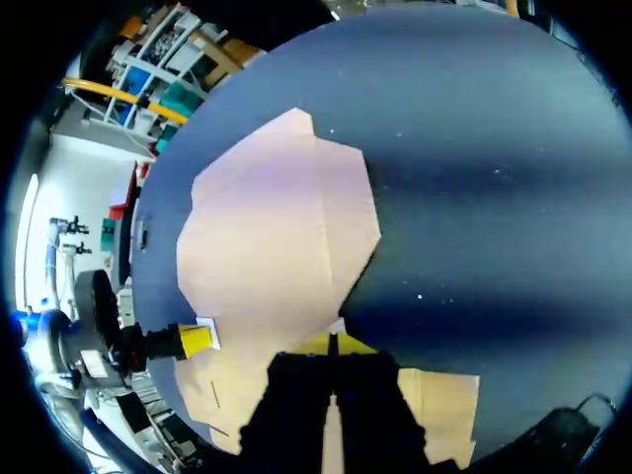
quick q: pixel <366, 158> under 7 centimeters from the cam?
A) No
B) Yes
A
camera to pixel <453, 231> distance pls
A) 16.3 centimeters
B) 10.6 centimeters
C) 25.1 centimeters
B
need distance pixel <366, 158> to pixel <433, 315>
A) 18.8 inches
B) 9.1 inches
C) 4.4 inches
C
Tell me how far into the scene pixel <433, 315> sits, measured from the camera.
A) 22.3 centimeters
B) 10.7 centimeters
B
